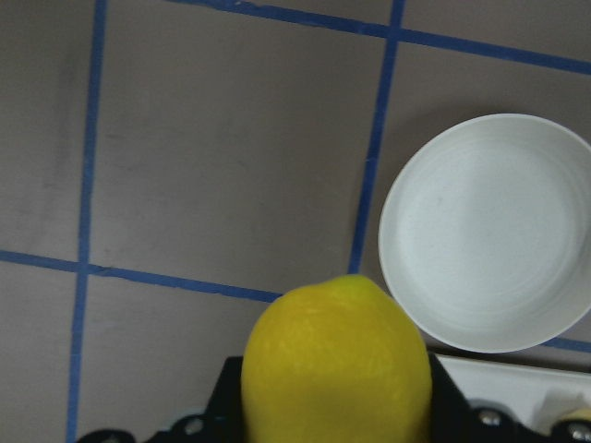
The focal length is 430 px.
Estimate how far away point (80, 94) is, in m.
0.358
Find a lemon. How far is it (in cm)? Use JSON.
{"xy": [337, 371], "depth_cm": 13.4}
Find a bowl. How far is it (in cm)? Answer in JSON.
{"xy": [485, 234], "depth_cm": 37.1}
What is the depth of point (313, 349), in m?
0.137
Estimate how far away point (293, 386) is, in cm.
13.5
